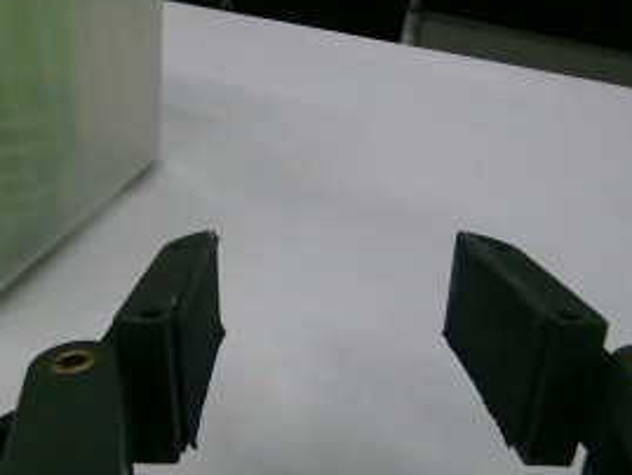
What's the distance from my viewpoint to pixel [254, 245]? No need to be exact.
20 cm.
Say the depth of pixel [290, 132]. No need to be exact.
27 cm.
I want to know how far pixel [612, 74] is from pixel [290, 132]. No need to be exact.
150 cm.
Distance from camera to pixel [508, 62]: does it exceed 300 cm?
No.
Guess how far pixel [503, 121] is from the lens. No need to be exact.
31 cm.
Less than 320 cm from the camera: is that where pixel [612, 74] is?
Yes.
